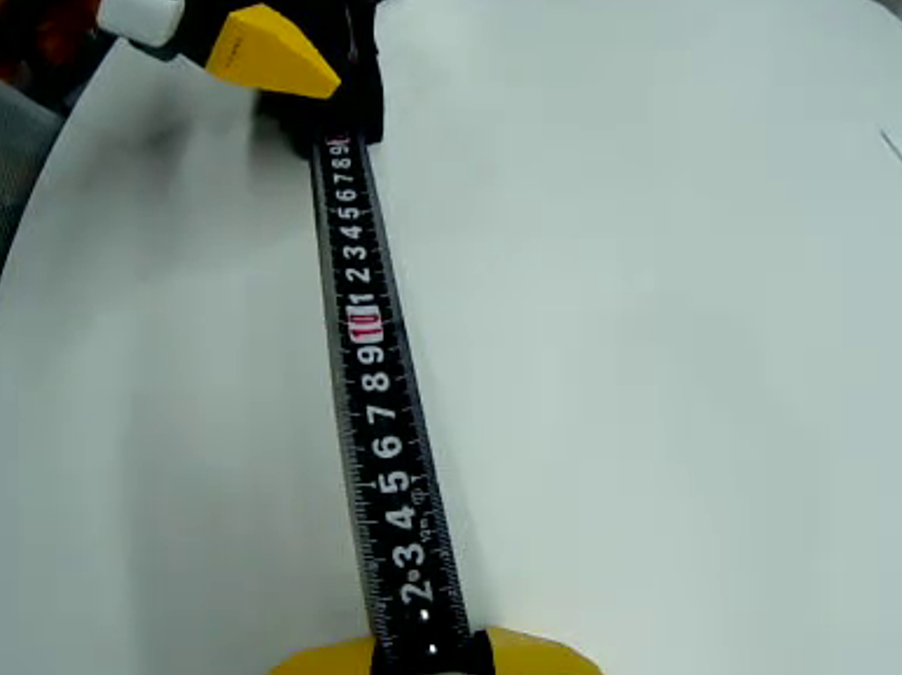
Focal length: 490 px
Width of the black tape measure please. In cm, please. 2.2
Along the viewing direction, how far away is the black tape measure, in cm? 11.2
